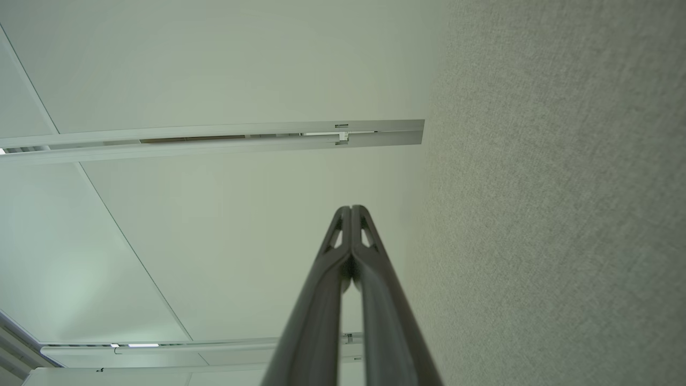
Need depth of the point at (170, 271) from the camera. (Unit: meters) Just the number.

1.036

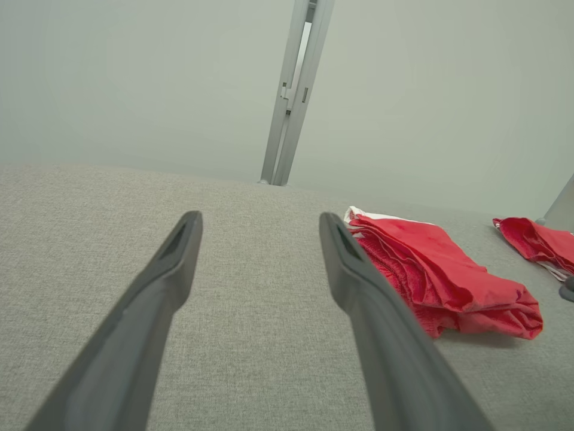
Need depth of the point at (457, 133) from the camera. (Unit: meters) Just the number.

0.850

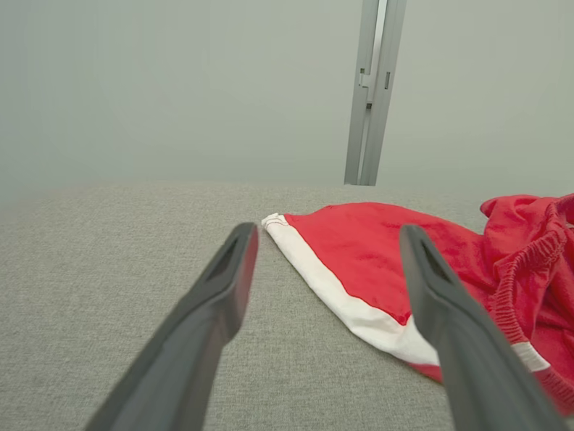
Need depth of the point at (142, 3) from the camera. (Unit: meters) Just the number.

0.681

